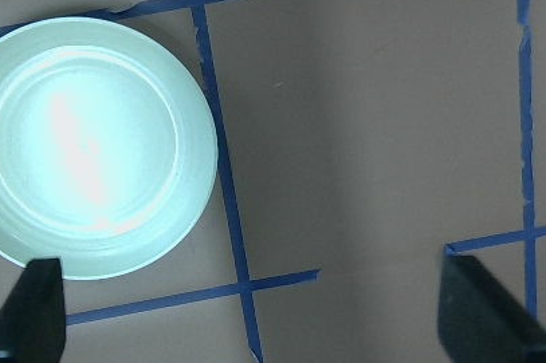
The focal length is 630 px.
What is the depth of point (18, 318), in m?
0.116
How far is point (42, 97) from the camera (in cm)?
45.6
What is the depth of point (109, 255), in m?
0.486
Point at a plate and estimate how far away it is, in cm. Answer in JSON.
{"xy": [79, 154], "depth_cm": 47.0}
